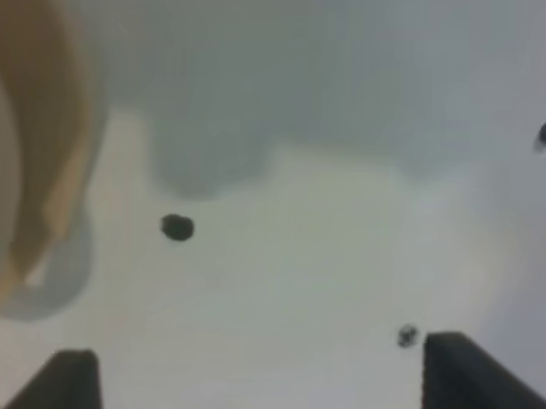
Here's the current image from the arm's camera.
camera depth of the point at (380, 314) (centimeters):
19.7
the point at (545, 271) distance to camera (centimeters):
20.3
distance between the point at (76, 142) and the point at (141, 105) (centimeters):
1.6
